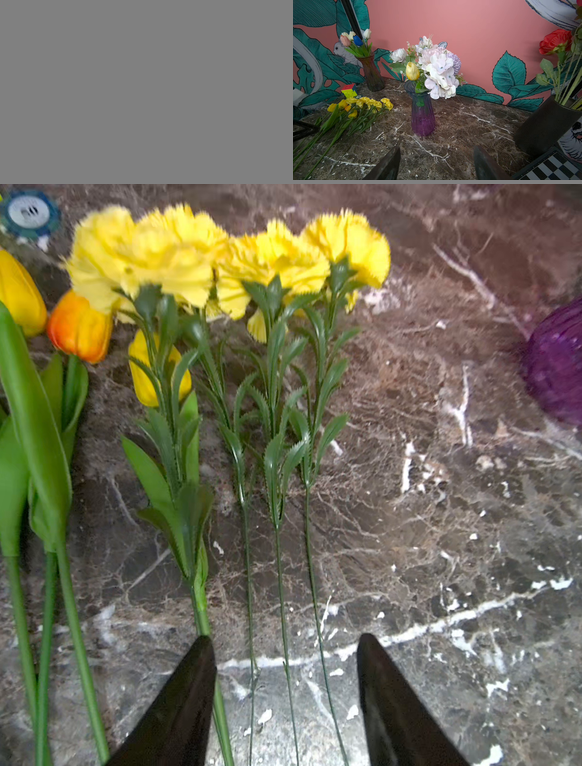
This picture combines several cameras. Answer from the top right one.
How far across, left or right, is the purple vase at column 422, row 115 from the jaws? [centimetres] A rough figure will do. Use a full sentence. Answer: Centering the tool tip on the purple vase at column 422, row 115 calls for a sideways translation of 5 centimetres to the left.
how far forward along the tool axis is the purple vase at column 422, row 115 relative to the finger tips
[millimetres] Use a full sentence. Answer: The approach depth from the fingertips to the purple vase at column 422, row 115 is about 230 millimetres.
